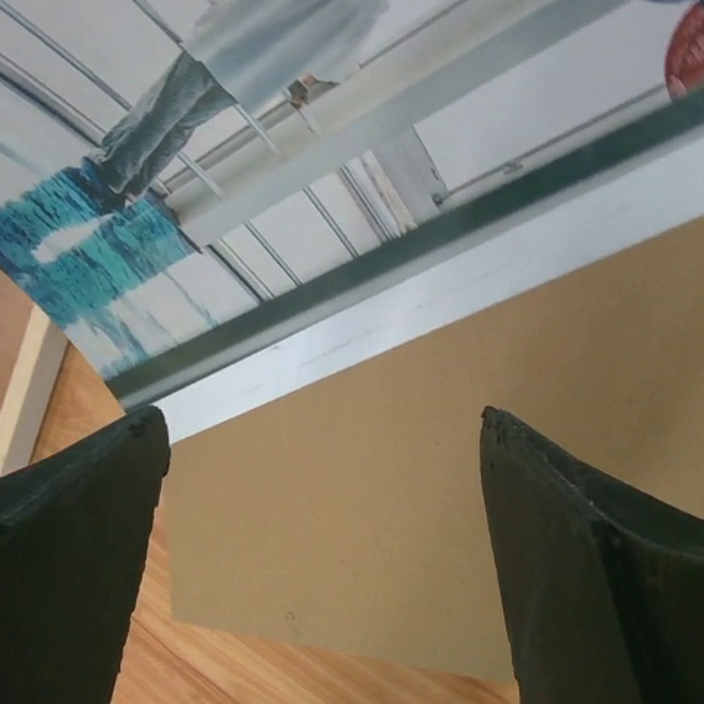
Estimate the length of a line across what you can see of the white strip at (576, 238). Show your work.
True size ≈ 3.0 cm
Edge pixels: (557, 197), (587, 262)
Apparent size = √((587 − 557)² + (262 − 197)²) = 72 px
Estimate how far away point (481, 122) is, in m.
0.241
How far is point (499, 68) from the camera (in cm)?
23.0
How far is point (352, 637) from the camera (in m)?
0.308
